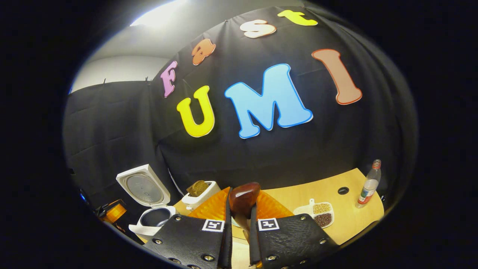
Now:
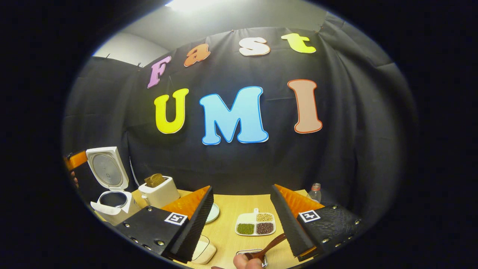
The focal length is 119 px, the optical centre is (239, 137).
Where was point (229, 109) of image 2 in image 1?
[260, 94]
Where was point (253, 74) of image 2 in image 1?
[272, 53]
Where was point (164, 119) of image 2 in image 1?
[193, 122]
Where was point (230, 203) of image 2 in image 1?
[283, 197]
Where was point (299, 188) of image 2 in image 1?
[351, 169]
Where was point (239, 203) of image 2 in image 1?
[293, 196]
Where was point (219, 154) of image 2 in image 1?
[261, 146]
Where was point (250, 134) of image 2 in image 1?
[292, 116]
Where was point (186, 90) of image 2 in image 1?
[207, 87]
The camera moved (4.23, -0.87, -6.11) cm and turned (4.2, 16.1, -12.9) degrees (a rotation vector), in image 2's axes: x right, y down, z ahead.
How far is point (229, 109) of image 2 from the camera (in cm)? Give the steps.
In image 1: (260, 94)
Lens distortion: too large to triangulate
Depth by eye ≈ 56.7 cm
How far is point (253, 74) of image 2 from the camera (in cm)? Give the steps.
In image 1: (272, 53)
Lens distortion: too large to triangulate
Depth by eye ≈ 53.0 cm
